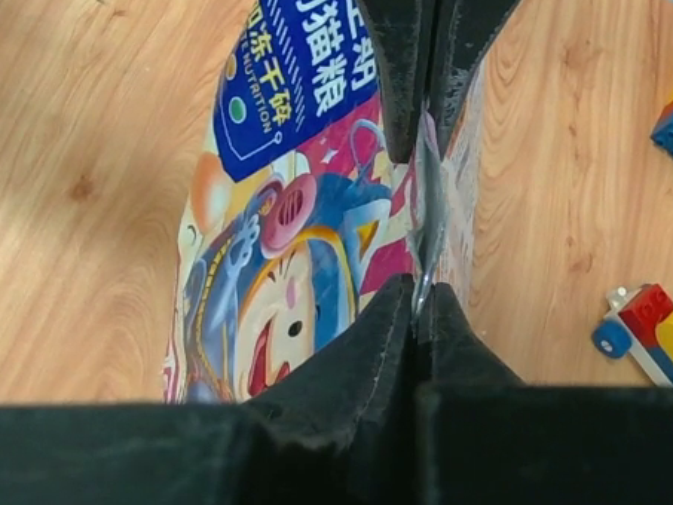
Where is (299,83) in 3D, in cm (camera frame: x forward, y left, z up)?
(24.8, 1.3, 6.5)

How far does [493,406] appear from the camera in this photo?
3.3 centimetres

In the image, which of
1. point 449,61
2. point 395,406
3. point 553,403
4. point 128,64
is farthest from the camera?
point 128,64

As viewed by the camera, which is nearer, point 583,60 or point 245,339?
point 245,339

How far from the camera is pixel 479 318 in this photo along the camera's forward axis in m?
0.448

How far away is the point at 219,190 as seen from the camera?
30.6 cm

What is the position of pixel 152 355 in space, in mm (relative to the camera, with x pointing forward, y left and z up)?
(413, 108, -62)

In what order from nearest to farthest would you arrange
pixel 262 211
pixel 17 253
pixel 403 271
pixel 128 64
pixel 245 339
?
1. pixel 403 271
2. pixel 245 339
3. pixel 262 211
4. pixel 17 253
5. pixel 128 64

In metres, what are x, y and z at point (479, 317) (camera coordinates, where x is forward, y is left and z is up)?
(0.448, -0.103, -0.046)

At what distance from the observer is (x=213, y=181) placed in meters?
0.312

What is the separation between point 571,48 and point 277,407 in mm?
527

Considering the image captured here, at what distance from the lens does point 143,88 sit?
0.455 metres

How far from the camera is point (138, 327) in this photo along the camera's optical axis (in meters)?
0.416

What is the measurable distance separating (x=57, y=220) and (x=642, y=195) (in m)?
0.429

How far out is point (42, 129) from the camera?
17.22 inches

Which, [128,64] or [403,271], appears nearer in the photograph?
[403,271]

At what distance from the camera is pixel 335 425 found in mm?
71

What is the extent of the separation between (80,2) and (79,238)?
0.169m

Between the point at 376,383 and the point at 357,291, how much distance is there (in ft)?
0.313

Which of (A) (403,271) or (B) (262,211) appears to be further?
(B) (262,211)

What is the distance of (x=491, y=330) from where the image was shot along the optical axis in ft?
1.466

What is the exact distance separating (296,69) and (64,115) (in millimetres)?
250

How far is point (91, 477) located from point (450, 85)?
0.343 feet
